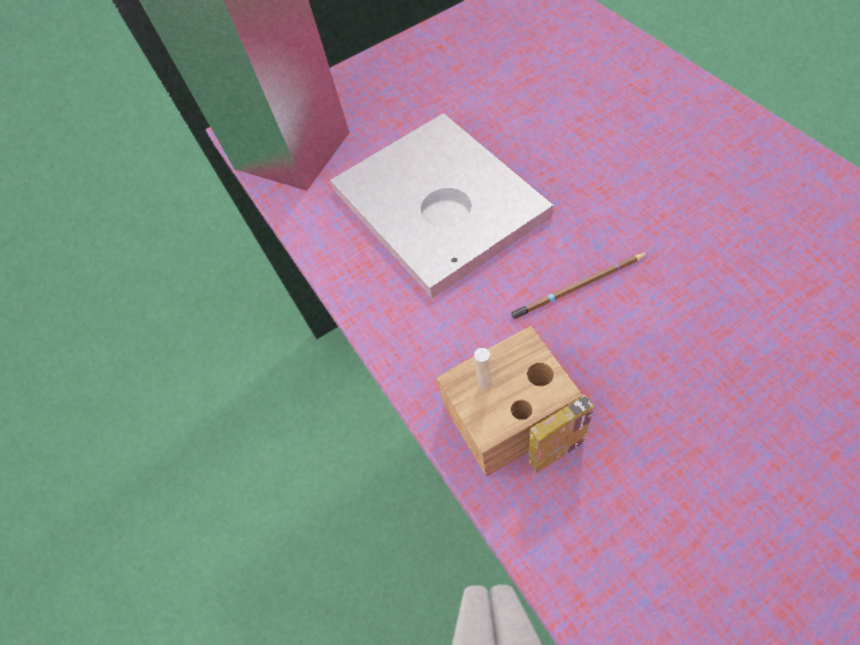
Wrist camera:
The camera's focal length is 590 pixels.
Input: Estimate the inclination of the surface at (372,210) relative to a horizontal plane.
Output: 0 deg
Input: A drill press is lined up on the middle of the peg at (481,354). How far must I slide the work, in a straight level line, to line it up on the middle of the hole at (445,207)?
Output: 21.9cm
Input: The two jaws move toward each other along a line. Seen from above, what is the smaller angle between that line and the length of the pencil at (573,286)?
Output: 24 deg
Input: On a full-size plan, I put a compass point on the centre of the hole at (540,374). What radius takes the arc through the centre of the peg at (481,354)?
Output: 4.3cm
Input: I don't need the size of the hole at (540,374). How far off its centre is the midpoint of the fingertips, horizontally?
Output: 18.3cm
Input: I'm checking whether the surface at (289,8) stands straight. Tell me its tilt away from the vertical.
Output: 0 deg
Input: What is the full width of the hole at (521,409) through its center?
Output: 1.6cm
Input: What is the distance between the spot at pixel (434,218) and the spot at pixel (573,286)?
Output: 16.1cm
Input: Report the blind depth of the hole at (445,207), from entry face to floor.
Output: 1.2cm
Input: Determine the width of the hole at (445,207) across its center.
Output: 5.2cm
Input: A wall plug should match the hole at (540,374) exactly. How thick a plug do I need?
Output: 2.0cm
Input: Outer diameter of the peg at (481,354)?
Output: 1.1cm
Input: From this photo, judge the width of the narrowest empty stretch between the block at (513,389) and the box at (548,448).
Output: 0.6cm
